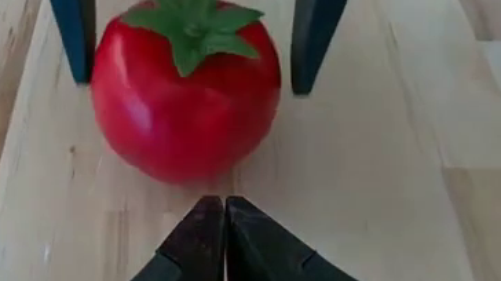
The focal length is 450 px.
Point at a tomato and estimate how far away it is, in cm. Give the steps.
Location: (185, 124)
Edges: (92, 98), (276, 103)
Apparent size = sqrt((276 - 92)^2 + (103 - 98)^2) = 184 px
True size ≈ 6.0 cm
Distance = focal length * true size / apparent size = 450 * 6.0 / 184 = 14.7 cm
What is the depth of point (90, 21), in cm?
15.3
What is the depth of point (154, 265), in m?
0.070
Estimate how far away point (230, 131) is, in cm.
13.7
